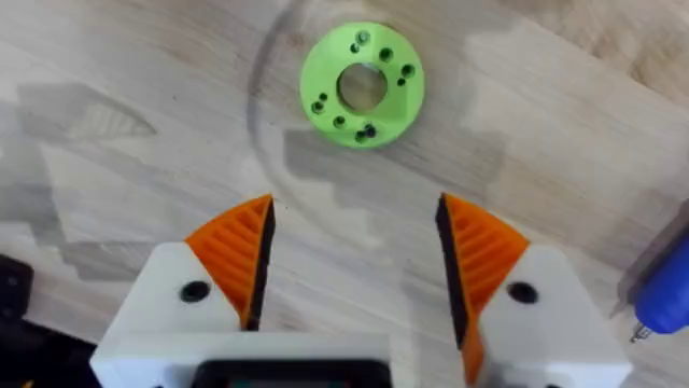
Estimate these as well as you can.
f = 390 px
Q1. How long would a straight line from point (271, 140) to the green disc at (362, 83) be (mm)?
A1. 86 mm.

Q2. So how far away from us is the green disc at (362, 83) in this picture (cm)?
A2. 29.6 cm.

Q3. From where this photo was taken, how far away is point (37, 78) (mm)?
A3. 302 mm.

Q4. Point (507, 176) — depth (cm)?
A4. 32.6 cm.

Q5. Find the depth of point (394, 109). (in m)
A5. 0.285 m.

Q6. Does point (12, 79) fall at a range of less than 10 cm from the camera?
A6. No.

